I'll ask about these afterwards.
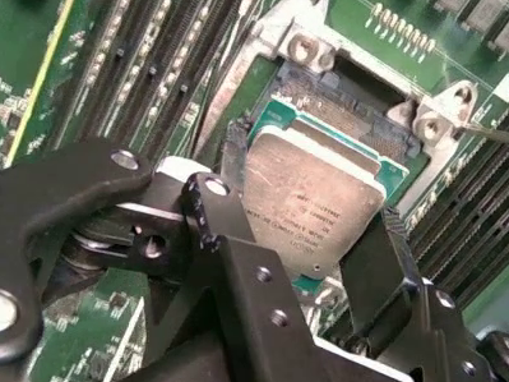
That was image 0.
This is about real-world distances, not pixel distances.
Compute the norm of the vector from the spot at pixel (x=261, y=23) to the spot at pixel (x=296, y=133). approx 0.033 meters
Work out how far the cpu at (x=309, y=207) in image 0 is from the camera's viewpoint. 0.144 meters from the camera.
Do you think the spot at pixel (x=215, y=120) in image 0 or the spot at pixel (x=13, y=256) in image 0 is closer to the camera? The spot at pixel (x=13, y=256) in image 0 is nearer.
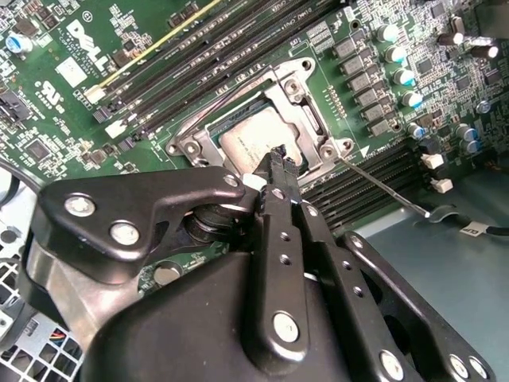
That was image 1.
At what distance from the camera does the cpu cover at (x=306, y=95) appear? That's 0.181 meters.
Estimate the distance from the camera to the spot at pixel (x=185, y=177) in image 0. It's roughly 0.124 meters from the lens.
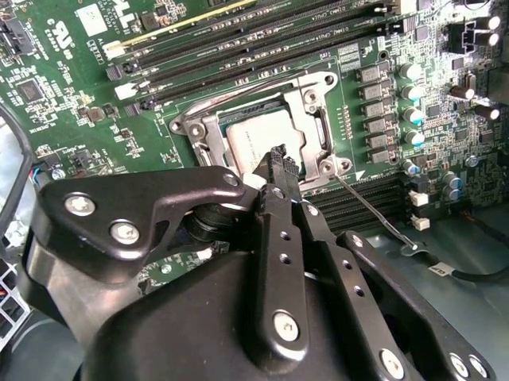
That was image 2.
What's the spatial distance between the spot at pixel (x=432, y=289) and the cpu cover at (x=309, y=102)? I'd say 0.133 meters.
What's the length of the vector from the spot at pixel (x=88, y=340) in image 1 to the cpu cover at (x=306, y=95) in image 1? I'd say 0.159 meters.
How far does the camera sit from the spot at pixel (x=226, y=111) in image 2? 0.185 meters.
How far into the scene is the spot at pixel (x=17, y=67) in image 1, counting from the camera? It's 0.174 meters away.
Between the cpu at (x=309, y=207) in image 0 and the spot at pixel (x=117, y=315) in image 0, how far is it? I'd say 0.094 meters.
